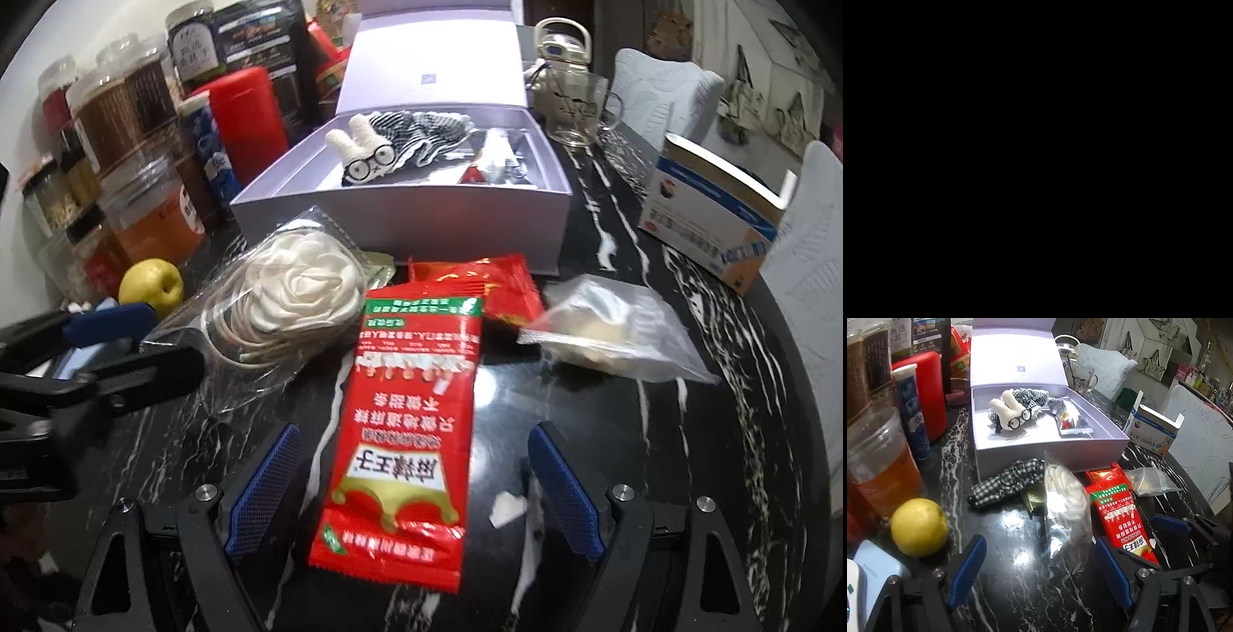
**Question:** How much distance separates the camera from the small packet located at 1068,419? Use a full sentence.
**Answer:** Measured from the camera, the small packet located at 1068,419 is 12.1in away.

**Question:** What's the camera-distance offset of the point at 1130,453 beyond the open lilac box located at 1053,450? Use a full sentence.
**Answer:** From the camera, the point at 1130,453 is more distant than the open lilac box located at 1053,450 by 4.7in.

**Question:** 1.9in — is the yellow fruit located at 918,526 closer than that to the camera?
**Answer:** No.

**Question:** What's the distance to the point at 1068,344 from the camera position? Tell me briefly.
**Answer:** The depth of the point at 1068,344 is 18.2in.

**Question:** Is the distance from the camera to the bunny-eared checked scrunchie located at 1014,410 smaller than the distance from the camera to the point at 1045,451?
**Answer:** No.

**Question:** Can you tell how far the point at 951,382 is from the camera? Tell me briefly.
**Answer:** The point at 951,382 sits 12.6in from the camera.

